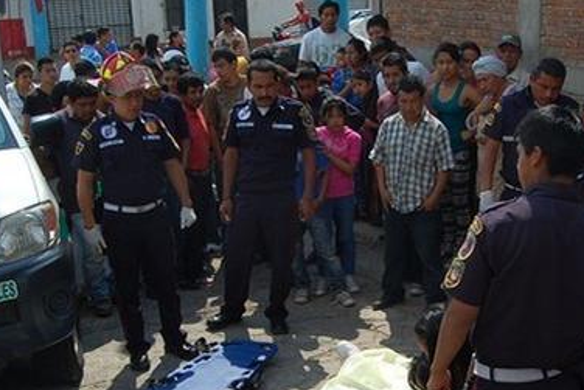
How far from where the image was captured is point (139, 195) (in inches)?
209

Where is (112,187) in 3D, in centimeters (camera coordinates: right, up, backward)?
(-107, 5, -532)

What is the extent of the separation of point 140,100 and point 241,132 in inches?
34.2

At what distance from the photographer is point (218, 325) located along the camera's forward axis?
623 centimetres

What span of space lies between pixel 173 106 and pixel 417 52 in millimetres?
3754

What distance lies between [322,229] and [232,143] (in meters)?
1.11

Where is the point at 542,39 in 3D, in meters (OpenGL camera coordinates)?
(2.12, 1.31, -7.54)

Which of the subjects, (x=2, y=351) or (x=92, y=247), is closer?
(x=2, y=351)

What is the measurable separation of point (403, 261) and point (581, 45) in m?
2.35

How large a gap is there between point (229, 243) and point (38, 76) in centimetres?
439

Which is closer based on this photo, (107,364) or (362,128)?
(107,364)

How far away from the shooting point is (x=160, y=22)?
26.7m

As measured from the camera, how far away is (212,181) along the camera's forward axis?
7455 mm

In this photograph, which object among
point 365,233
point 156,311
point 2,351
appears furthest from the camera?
point 365,233

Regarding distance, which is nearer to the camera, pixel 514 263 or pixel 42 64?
pixel 514 263

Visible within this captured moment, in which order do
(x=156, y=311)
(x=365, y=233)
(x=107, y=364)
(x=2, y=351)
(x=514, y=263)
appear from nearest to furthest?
1. (x=514, y=263)
2. (x=2, y=351)
3. (x=107, y=364)
4. (x=156, y=311)
5. (x=365, y=233)

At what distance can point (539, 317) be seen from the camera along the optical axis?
2828 millimetres

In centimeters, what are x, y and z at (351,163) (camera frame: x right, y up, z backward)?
(44, 23, -659)

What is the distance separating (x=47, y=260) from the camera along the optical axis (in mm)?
4784

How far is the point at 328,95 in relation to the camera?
6972mm

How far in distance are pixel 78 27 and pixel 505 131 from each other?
22.4m

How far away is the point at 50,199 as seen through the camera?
5.01 meters

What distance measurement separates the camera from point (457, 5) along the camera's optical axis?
28.7 feet
